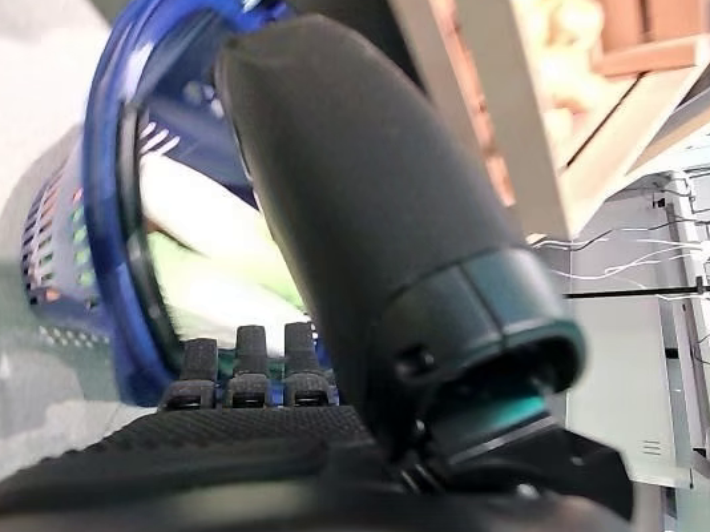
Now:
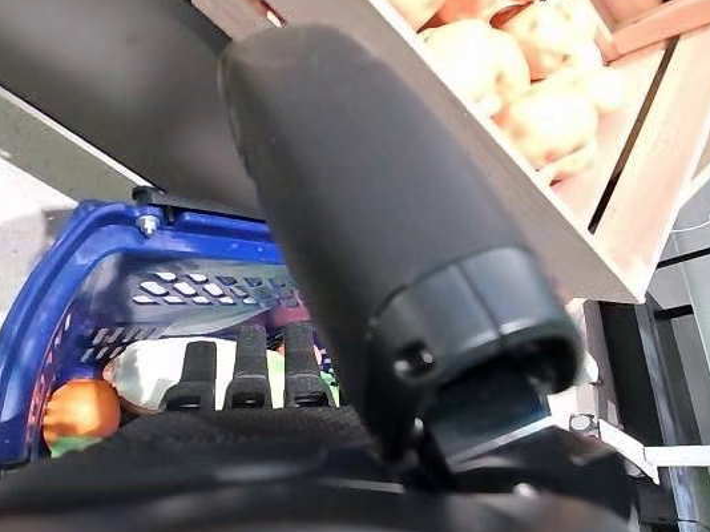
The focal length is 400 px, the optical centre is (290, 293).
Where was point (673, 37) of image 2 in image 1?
[642, 72]
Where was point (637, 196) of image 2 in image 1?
[588, 171]
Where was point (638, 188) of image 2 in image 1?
[591, 166]
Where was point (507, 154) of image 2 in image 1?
[532, 68]
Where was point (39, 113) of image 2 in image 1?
out of view
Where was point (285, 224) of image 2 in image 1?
on the gripper
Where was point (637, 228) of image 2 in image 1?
[583, 191]
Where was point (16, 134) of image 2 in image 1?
out of view
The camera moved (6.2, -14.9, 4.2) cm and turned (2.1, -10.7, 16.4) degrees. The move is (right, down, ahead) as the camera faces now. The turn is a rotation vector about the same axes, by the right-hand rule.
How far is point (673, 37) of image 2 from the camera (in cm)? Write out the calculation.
Match in image 1: (642, 72)
Lens distortion: too large to triangulate
Estimated depth ≈ 44.1 cm
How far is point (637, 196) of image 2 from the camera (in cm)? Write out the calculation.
Match in image 1: (588, 171)
Lens distortion: small
Corrected for the turn = (588, 171) rotated by (-2.1, 10.7, -16.4) degrees = (661, 65)
Parallax in y = 65 - 196 = -131 px
Pixels from centre = 65 - 293 = -228 px
Depth = (focal length * move down - pixels from centre * move ahead) / parallax = (400 * (-14.9) - (-228) * 4.2) / (-131) = (-5960 - (-957.6)) / (-131) = -5002.4 / (-131) = 38.2 cm
